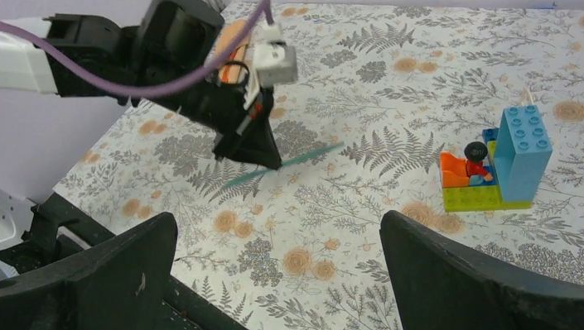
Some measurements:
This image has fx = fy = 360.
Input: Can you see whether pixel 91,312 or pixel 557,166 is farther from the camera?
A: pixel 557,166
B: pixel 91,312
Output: A
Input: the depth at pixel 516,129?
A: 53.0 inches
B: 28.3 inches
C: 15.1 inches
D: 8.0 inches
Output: C
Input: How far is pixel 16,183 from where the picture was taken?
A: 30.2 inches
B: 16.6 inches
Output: A
